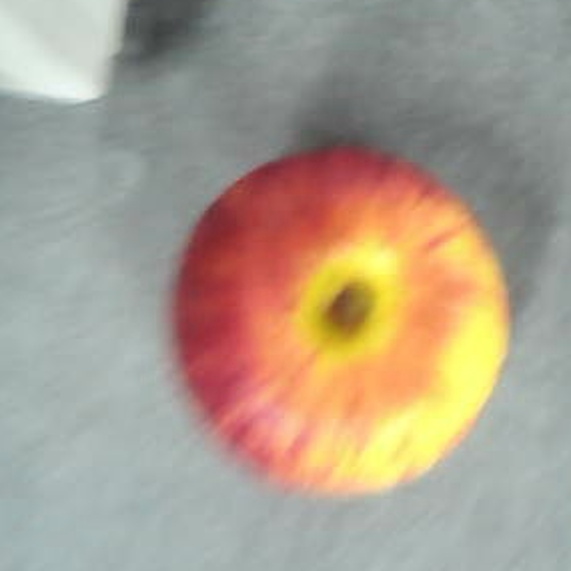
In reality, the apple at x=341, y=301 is 0.073 m wide.
